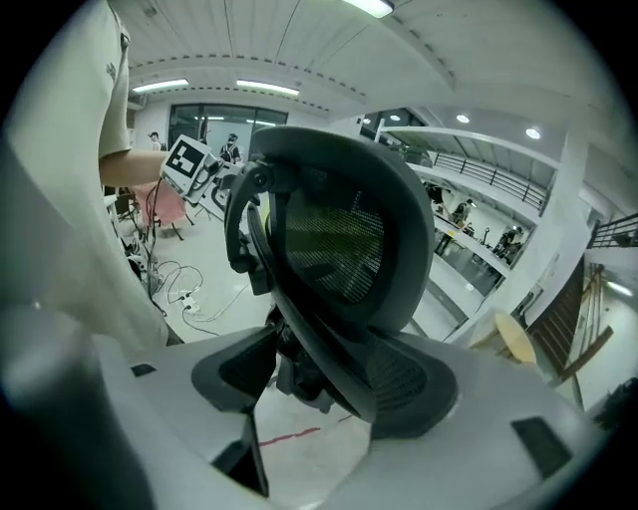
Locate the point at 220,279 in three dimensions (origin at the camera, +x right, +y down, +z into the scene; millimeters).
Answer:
(-1029, 251, 1409)

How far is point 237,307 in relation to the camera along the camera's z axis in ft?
4.00

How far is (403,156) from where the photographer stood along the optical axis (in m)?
1.52

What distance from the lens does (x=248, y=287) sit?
4.713 feet

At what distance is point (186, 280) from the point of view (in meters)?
1.22

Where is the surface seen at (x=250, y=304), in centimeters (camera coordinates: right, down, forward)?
(-63.1, 45.0, 128.6)

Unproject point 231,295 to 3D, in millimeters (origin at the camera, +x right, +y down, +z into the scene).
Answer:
(-834, 381, 1301)

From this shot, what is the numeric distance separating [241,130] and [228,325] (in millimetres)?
5245

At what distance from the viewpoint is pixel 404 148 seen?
149.1cm

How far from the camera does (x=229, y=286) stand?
4.509ft

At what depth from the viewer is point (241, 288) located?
4.600 feet

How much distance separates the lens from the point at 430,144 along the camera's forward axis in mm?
1378

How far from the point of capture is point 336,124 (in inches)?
160.24
